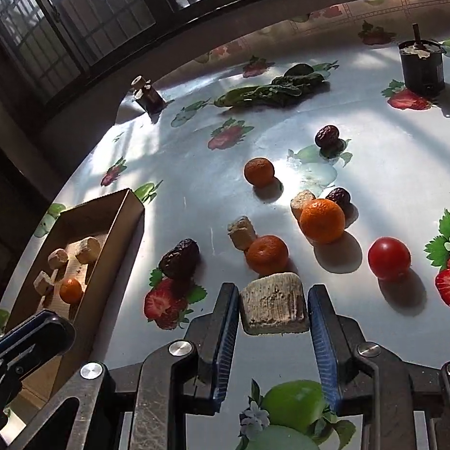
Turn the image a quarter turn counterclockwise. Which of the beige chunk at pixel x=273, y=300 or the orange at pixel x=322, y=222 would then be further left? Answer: the orange
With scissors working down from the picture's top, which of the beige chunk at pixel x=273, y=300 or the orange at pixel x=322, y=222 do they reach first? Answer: the orange
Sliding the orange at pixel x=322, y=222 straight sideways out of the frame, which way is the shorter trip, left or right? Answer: right
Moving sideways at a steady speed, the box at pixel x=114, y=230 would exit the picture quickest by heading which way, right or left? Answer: left
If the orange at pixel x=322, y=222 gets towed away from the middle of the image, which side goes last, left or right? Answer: left
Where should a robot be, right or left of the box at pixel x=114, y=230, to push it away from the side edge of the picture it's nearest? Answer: left
